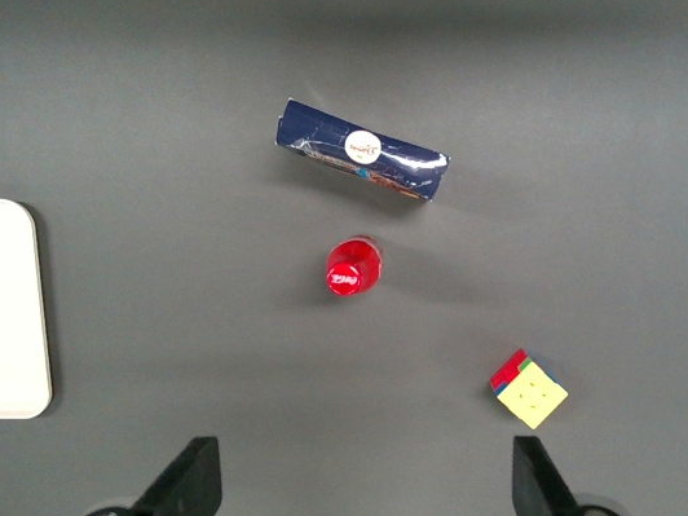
<question>Robot, how far are your fingertips from the bottle? In meters, please.</question>
<answer>0.277 m.</answer>
